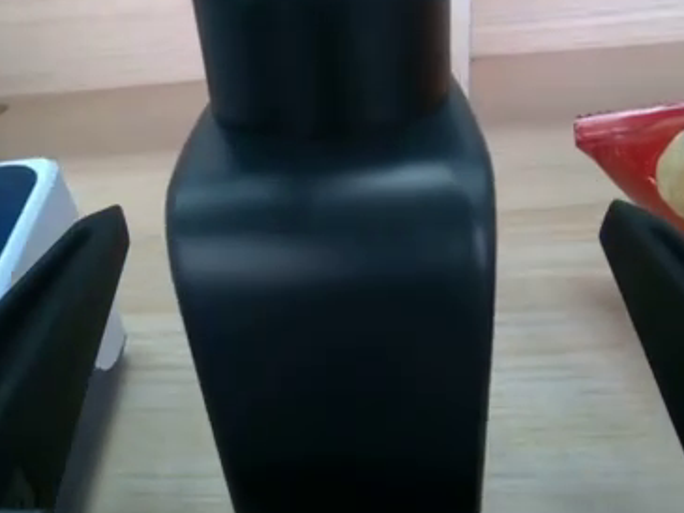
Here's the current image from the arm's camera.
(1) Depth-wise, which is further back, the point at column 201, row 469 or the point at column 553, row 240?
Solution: The point at column 553, row 240
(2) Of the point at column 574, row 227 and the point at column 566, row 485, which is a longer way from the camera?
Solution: The point at column 574, row 227
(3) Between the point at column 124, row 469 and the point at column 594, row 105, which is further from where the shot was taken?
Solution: The point at column 594, row 105
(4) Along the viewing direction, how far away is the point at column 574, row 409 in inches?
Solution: 6.7 inches
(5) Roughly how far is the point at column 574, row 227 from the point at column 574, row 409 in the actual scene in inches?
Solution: 3.7 inches
